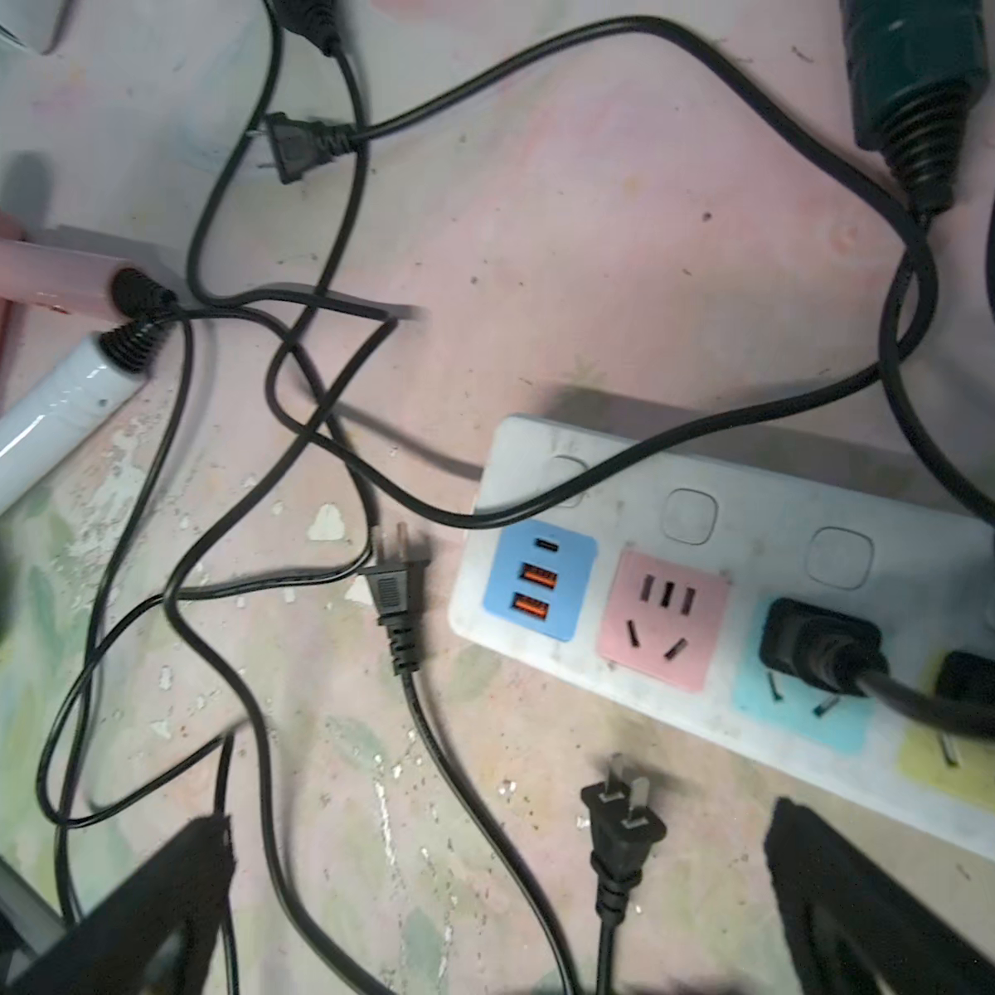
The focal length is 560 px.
| Euclidean distance to the black plug at pixel [623, 823] from fingertips | 11 cm |
| fingertip-to-power strip distance | 10 cm |
